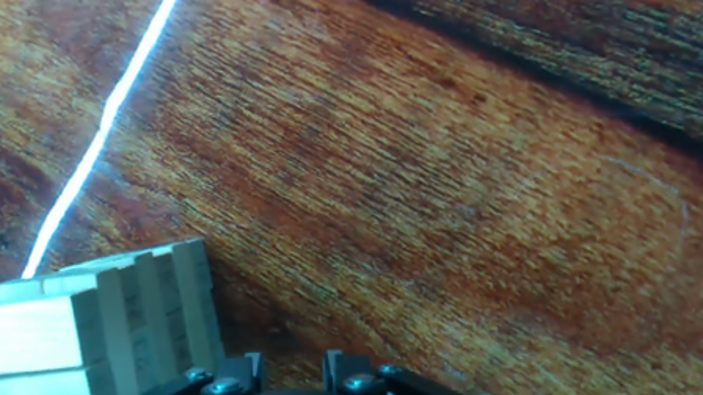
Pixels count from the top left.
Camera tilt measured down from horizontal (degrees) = 73°
